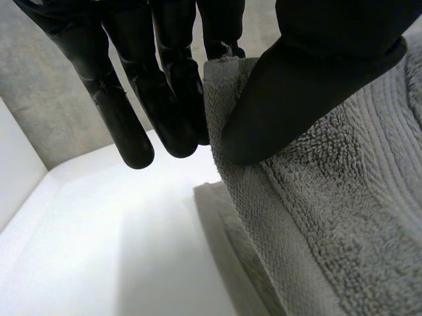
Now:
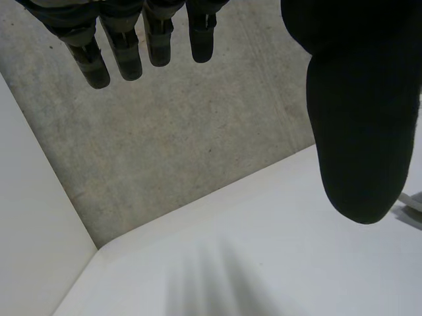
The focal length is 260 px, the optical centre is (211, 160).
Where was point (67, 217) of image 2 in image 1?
[9, 132]
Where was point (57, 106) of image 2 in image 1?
out of view
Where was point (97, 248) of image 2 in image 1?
[48, 169]
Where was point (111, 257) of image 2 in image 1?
[65, 178]
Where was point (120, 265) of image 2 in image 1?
[78, 186]
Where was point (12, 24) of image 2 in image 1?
out of view
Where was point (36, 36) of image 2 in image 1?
out of view
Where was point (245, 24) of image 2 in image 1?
out of view
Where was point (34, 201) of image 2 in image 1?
out of view
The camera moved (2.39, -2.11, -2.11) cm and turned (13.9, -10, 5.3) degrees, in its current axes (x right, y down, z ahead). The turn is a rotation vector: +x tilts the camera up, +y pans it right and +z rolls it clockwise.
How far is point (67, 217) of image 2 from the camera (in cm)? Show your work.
In image 1: (9, 132)
Lens distortion: small
Without the rotation = (9, 132) rotated by (-13.9, 10, -5.3) degrees = (73, 210)
Shift in y = 210 - 217 = -7 px, too small to triangulate
Depth by eye ~ 57.1 cm
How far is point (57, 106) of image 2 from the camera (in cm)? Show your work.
In image 1: out of view, so can't triangulate
Depth by eye ~ 60.0 cm
